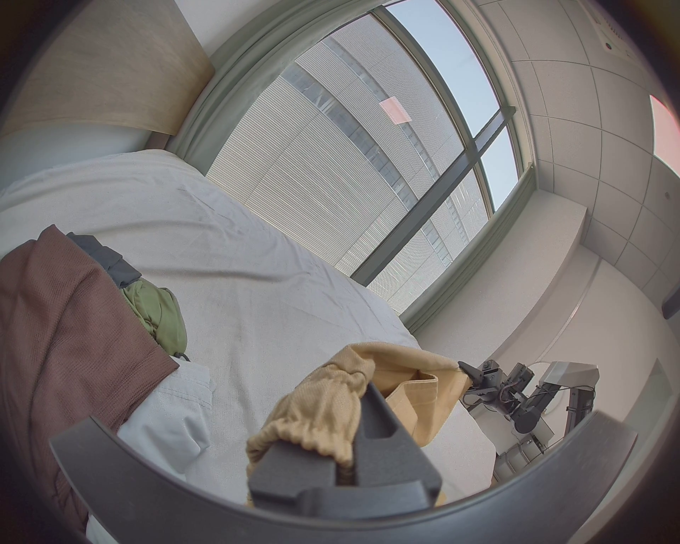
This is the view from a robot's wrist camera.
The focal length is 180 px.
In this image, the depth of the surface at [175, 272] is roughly one foot.
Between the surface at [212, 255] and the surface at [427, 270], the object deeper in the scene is the surface at [427, 270].
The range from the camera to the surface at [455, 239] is five feet.
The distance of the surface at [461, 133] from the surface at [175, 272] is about seven feet.
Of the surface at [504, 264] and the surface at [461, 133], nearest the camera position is the surface at [461, 133].
